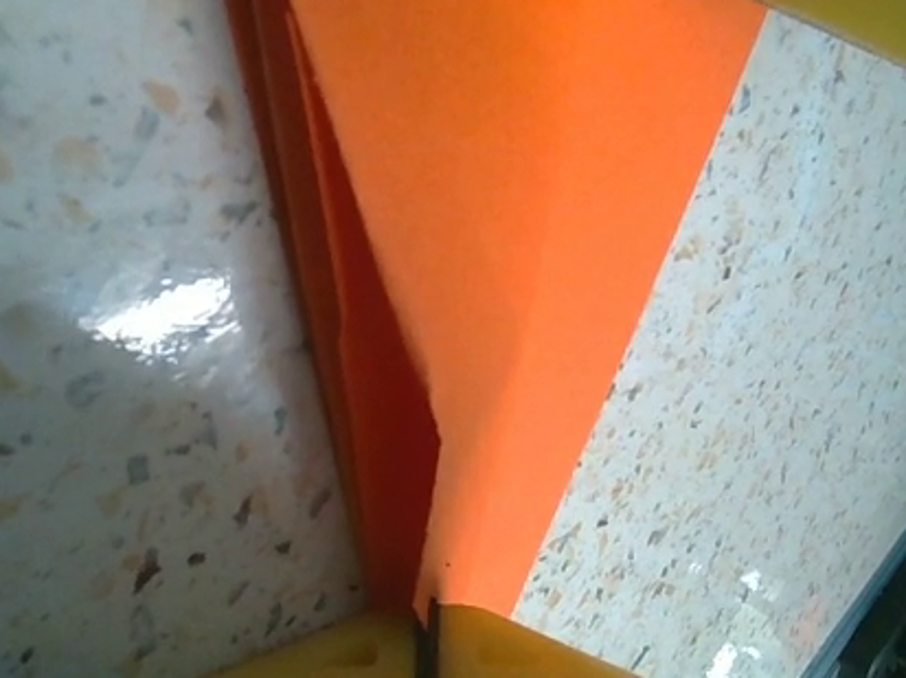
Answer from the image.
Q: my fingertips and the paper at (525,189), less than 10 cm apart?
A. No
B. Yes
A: B. Yes
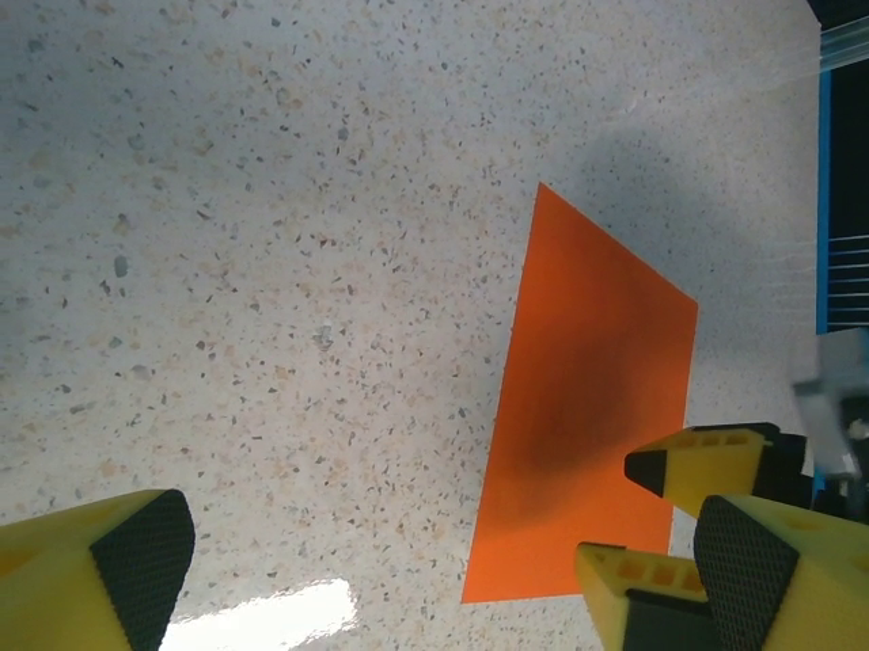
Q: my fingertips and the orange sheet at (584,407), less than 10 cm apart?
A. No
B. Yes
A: A. No
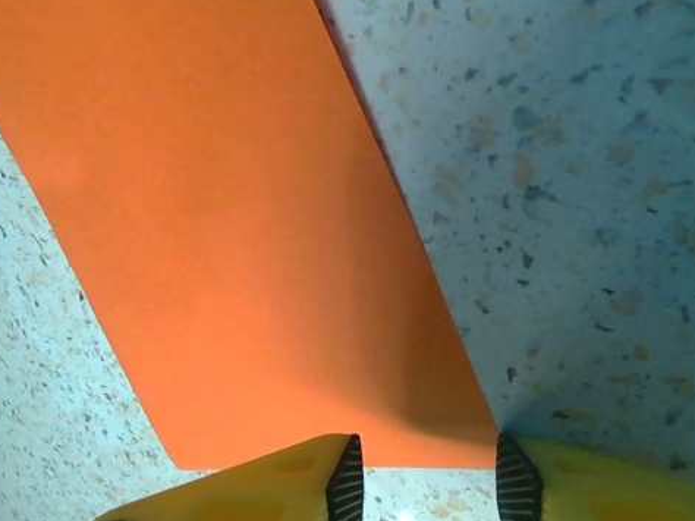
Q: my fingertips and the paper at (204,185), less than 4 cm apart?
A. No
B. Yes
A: A. No
